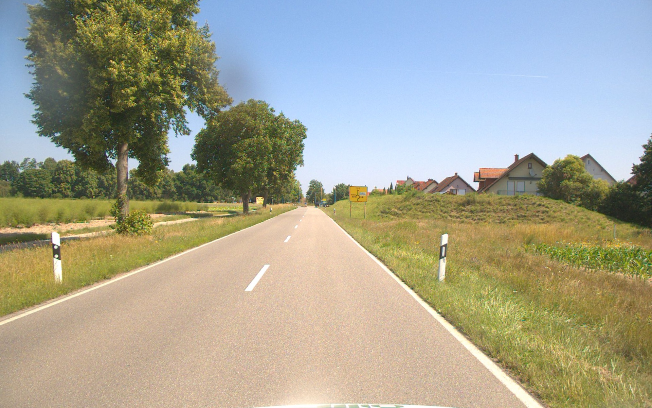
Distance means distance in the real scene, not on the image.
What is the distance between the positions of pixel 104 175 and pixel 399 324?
63.6ft

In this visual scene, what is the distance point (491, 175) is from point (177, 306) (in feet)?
231

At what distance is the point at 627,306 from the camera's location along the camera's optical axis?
8.77 m

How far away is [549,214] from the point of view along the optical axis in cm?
4670

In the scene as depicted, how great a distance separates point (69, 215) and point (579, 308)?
3449 centimetres

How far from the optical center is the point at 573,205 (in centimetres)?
4772

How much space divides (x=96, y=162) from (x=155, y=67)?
5701 mm

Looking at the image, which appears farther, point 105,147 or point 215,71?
point 215,71

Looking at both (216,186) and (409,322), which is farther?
(216,186)

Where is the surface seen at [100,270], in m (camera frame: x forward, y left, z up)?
(11.13, 4.68, -1.35)

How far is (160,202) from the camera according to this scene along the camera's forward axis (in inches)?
2488

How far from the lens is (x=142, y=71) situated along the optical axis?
59.3 feet

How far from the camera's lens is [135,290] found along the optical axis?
9.60 metres

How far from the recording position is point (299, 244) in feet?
64.4

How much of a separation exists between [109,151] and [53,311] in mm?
14437

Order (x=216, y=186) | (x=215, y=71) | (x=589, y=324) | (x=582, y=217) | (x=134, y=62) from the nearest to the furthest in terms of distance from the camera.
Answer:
(x=589, y=324), (x=134, y=62), (x=215, y=71), (x=582, y=217), (x=216, y=186)

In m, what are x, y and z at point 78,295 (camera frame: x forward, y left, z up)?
(9.22, 4.25, -1.51)

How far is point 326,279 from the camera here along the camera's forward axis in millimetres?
10998

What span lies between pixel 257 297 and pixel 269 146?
149 feet

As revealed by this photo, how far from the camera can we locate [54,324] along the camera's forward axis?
6.90m

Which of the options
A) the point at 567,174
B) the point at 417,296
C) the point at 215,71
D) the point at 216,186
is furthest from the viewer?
the point at 216,186

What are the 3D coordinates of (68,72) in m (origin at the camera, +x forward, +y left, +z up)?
(17.86, 8.57, 3.97)

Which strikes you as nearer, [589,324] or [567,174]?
[589,324]
